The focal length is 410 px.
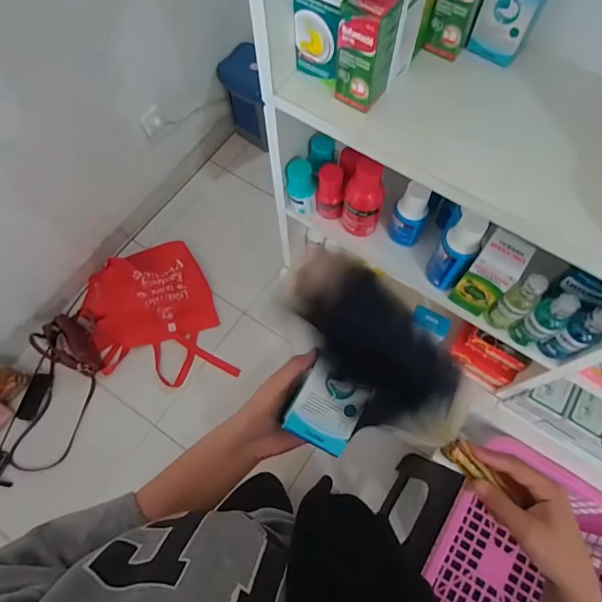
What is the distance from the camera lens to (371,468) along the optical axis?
1.264 metres

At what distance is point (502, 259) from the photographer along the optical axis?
1.579 ft

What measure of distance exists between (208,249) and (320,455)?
1.011m

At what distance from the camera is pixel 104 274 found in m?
1.532

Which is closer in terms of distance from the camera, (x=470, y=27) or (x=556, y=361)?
(x=470, y=27)

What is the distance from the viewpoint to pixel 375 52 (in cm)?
39.1

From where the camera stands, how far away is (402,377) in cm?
36.6

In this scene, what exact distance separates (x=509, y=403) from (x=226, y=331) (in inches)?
40.29

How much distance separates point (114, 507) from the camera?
0.377 meters

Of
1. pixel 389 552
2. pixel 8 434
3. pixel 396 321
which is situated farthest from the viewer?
pixel 8 434

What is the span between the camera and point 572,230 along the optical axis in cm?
41.2

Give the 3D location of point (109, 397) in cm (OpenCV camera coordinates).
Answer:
(-66.1, 33.7, 145.5)

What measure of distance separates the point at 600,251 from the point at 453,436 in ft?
0.805

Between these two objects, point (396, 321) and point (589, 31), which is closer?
point (396, 321)

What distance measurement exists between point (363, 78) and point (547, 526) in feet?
1.492

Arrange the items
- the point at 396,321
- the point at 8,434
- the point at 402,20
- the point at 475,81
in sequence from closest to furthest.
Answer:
the point at 396,321, the point at 402,20, the point at 475,81, the point at 8,434

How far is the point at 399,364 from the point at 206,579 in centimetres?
21.7

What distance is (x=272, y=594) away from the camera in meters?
0.267

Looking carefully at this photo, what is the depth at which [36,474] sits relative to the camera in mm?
1365

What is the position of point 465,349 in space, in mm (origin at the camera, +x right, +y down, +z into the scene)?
(300, 90, 725)

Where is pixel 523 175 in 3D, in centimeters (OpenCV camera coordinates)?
(23.7, -13.3, 42.4)

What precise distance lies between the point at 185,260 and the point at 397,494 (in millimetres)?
1081

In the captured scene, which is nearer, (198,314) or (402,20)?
(402,20)
